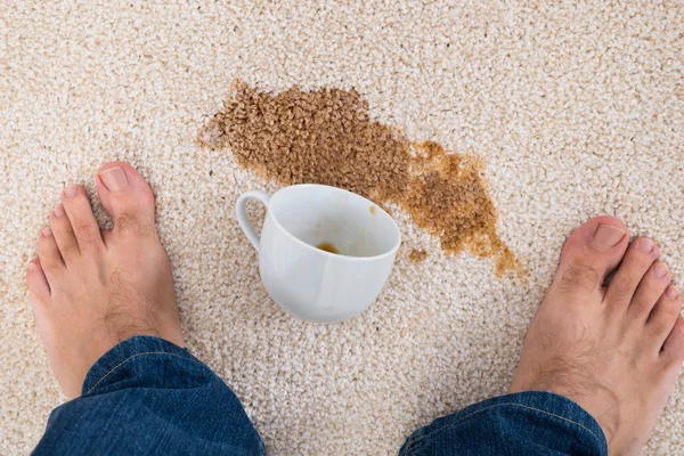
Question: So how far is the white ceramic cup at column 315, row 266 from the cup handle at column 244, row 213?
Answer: Approximately 7.3 cm.

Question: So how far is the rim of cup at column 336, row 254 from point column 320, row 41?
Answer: Approximately 16.8 cm.

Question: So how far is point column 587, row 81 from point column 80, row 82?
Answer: Approximately 36.0 cm.

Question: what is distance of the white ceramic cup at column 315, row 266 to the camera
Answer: Somewhere near 42.5 cm.

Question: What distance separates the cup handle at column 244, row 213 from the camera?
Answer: Somewhere near 47.0 cm.

